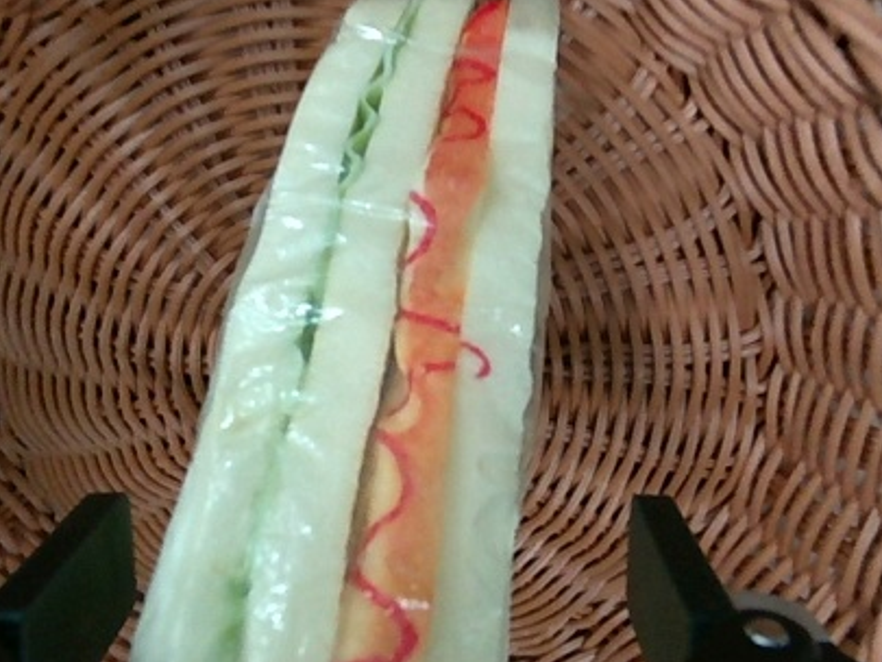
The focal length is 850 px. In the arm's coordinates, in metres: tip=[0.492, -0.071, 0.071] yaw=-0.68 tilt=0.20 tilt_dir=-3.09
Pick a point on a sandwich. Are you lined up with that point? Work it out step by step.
Sandwich: pixel (382, 425)
Where the gripper would land: (435, 373)
Offset right in the image ≈ 0.006 m (measured in the arm's xy plane; from this camera angle, the point appears left of the landing spot)
Offset up in the image ≈ 0.034 m (measured in the arm's xy plane; from this camera angle, the point appears below the landing spot)
Image right, in the arm's axes = (cos(yaw), sin(yaw)) = (cos(-0.68), sin(-0.68)) = (0.778, -0.629)
Image up, in the arm's axes = (-sin(yaw), cos(yaw)) = (0.629, 0.778)
Move = offset right × image right + offset up × image up = 0.006 × (0.778, -0.629) + 0.034 × (0.629, 0.778) = (0.026, 0.023) m
Goal = tip + move = (0.492, -0.071) + (0.026, 0.023) = (0.518, -0.048) m
Length of the move = √(0.026² + 0.023²) = 0.035 m
Lined up (within 0.02 m)? 0.035 ≥ 0.02, so no
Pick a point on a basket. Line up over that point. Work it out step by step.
Basket: pixel (772, 229)
Where the gripper would land: (435, 373)
Offset right in the image ≈ 0.080 m
Offset up in the image ≈ 0.043 m
Image right, in the arm's axes = (cos(yaw), sin(yaw)) = (cos(-0.68), sin(-0.68)) = (0.778, -0.629)
Image up, in the arm's axes = (-sin(yaw), cos(yaw)) = (0.629, 0.778)
Move = offset right × image right + offset up × image up = 0.080 × (0.778, -0.629) + 0.043 × (0.629, 0.778) = (0.089, -0.017) m
Goal = tip + move = (0.492, -0.071) + (0.089, -0.017) = (0.581, -0.088) m
Length of the move = √(0.089² + (-0.017)²) = 0.091 m
Lined up before moving (within 0.02 m)? 0.091 ≥ 0.02, so no
